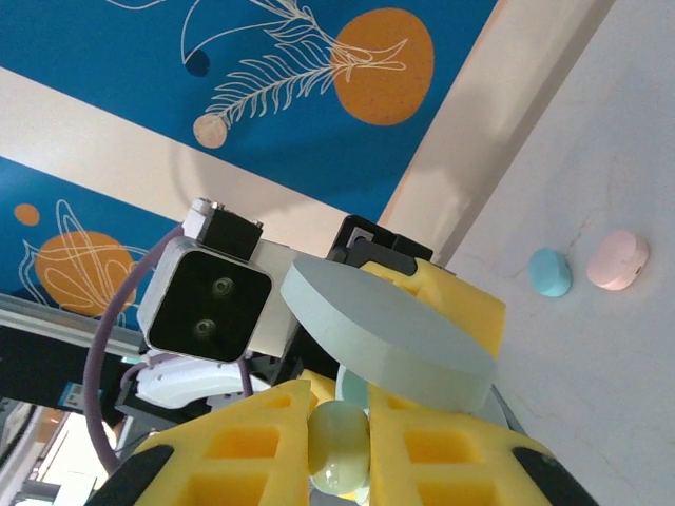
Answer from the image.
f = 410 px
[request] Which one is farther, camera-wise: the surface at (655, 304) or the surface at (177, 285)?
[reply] surface at (655, 304)
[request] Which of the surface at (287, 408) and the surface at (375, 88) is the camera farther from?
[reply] surface at (375, 88)
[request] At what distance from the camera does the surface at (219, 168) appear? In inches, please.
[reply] 25.4
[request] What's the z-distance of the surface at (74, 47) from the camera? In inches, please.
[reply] 21.8
